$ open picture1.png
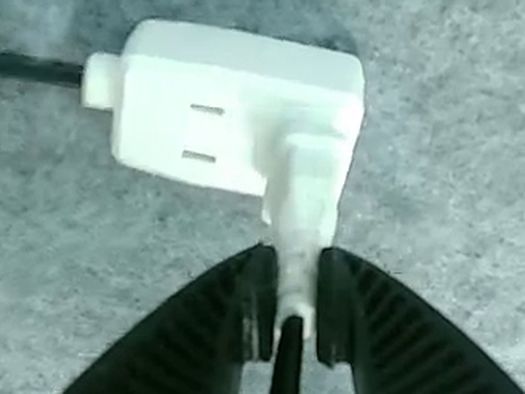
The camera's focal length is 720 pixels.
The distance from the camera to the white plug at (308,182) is thirteen centimetres.
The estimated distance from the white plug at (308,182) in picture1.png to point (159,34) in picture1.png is four centimetres.
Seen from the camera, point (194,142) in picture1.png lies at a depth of fifteen centimetres.
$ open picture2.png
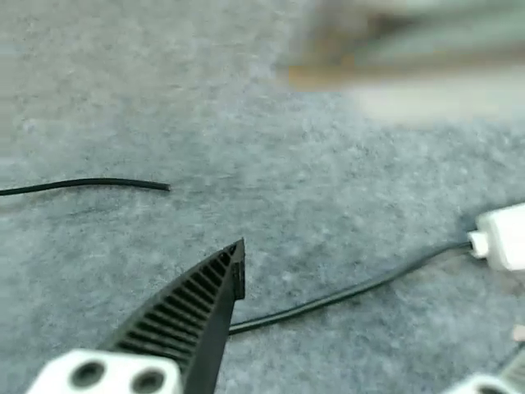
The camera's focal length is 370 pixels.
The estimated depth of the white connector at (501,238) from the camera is seventeen centimetres.
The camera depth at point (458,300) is eighteen centimetres.
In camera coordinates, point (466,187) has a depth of twenty centimetres.
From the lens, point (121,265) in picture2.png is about twenty-two centimetres away.
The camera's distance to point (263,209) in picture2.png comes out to twenty-one centimetres.
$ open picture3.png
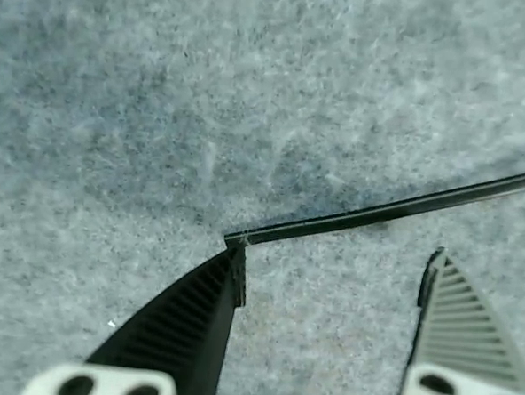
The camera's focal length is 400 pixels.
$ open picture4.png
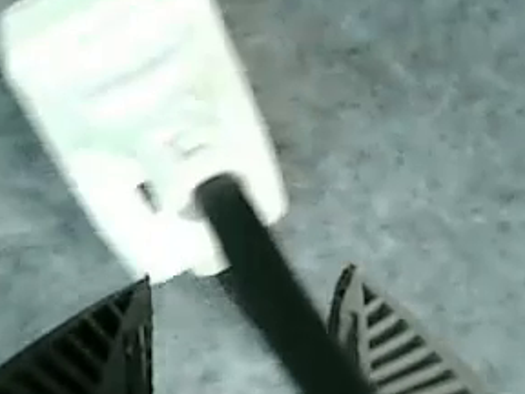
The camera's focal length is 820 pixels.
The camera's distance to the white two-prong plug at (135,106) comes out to eleven centimetres.
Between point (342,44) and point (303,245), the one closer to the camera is point (342,44).
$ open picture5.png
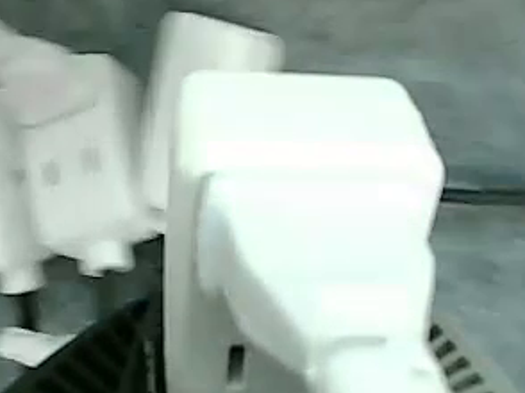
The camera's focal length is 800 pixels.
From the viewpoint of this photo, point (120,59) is twenty-three centimetres away.
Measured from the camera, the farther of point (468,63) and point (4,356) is point (4,356).
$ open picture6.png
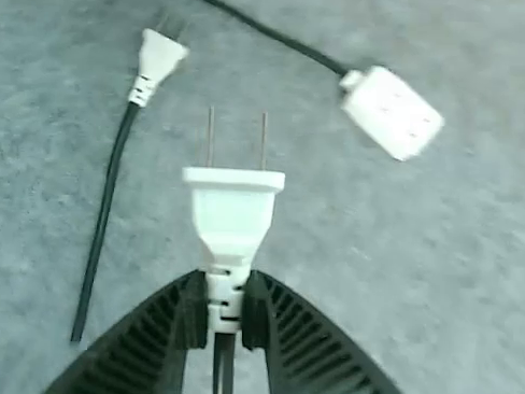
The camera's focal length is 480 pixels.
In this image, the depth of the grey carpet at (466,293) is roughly twenty-eight centimetres.
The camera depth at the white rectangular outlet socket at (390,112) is twenty-eight centimetres.
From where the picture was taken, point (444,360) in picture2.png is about seventeen centimetres away.
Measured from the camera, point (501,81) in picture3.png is eleven centimetres away.
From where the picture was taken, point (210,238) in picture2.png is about twenty-one centimetres away.
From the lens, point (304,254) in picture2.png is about twenty centimetres away.
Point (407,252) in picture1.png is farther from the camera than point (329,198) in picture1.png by five centimetres.
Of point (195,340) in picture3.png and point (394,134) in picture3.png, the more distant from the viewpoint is point (394,134) in picture3.png.
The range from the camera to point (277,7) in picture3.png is eleven centimetres.
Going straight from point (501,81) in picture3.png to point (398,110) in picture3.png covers three centimetres.
